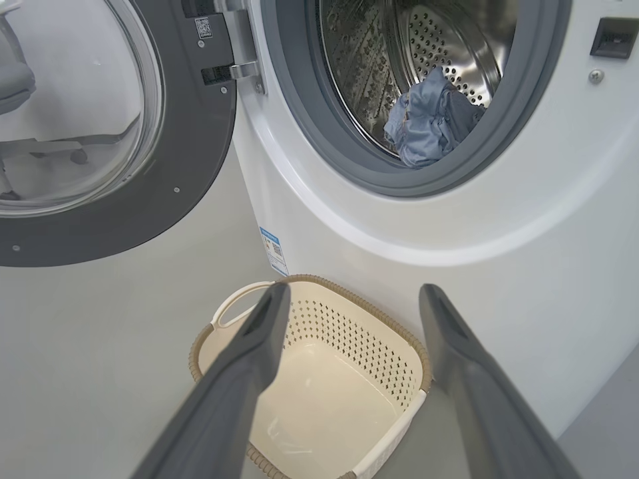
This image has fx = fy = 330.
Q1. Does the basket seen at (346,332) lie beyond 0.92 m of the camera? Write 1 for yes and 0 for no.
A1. 0

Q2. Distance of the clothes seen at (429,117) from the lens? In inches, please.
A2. About 13.8 in.

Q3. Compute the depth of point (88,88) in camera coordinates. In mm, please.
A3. About 363 mm.

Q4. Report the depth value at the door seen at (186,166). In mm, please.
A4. About 453 mm.

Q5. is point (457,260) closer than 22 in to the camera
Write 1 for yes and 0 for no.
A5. 1

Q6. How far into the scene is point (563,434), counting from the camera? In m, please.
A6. About 0.314 m.

